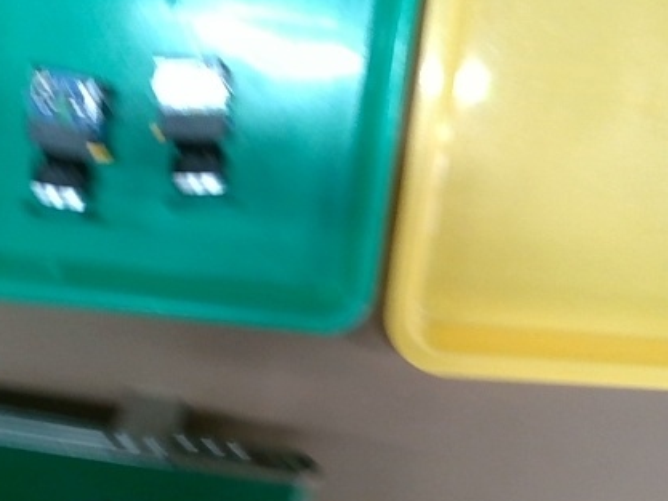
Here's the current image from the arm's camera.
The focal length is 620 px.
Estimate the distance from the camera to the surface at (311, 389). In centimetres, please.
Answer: 39.5 centimetres
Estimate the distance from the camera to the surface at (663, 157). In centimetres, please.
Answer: 37.3 centimetres
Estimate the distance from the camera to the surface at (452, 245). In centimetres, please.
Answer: 37.7 centimetres
